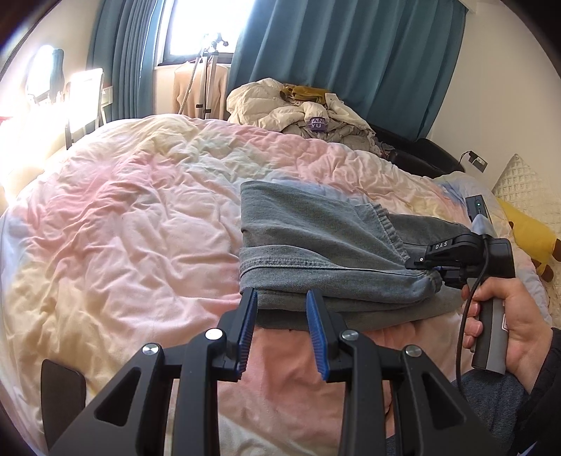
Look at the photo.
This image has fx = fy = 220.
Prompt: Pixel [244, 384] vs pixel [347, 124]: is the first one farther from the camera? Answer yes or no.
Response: no

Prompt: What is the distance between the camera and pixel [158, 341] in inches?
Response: 6.7 inches

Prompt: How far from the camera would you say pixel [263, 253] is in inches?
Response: 8.4 inches

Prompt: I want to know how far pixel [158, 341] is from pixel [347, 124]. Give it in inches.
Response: 49.5 inches

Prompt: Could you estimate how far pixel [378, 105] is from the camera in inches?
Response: 52.9 inches

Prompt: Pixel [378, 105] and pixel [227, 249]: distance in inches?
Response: 68.6 inches

